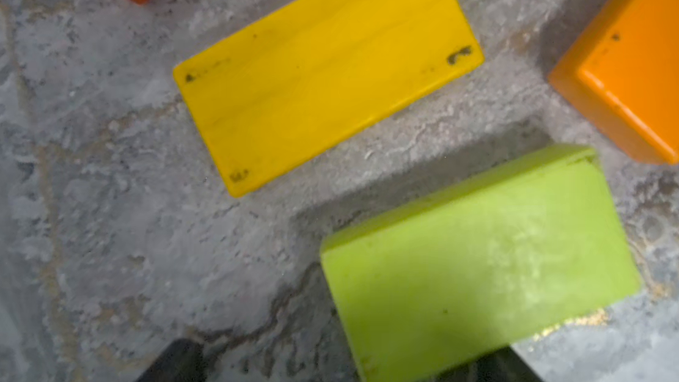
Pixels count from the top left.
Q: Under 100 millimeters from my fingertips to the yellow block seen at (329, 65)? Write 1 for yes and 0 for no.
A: 1
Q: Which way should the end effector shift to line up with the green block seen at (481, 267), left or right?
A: Right.
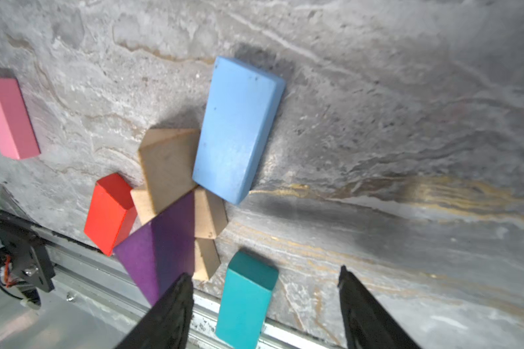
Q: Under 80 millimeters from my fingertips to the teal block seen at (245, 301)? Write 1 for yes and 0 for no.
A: 1
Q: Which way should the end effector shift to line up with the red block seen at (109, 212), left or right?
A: Left.
